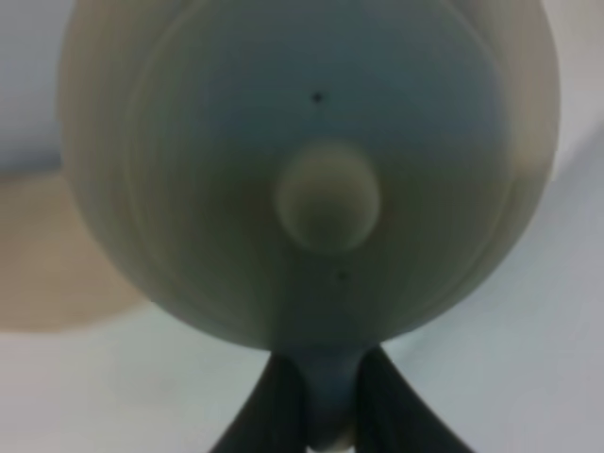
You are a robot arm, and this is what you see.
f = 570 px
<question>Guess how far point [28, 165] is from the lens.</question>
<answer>around 21.4 centimeters</answer>
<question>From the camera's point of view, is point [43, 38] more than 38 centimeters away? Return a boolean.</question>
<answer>false</answer>
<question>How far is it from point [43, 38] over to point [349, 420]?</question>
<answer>around 14.5 centimeters</answer>
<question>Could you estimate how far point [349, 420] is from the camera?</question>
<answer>around 11.0 centimeters</answer>
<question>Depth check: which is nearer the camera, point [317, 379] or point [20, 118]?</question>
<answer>point [317, 379]</answer>
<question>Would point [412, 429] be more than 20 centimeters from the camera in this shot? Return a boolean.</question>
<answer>false</answer>
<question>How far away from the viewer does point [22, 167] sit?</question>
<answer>around 21.3 centimeters</answer>
